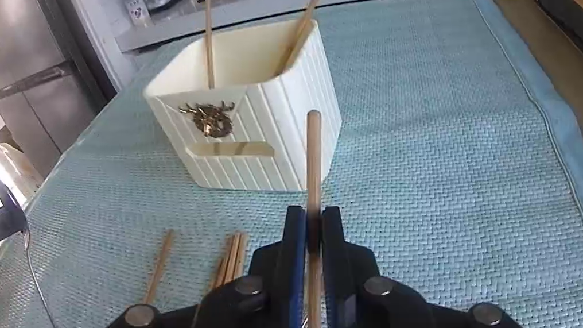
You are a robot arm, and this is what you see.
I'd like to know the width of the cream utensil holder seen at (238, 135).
6.8 in

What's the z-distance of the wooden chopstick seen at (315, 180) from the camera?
5.4 in

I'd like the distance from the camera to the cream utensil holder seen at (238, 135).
11.9 in

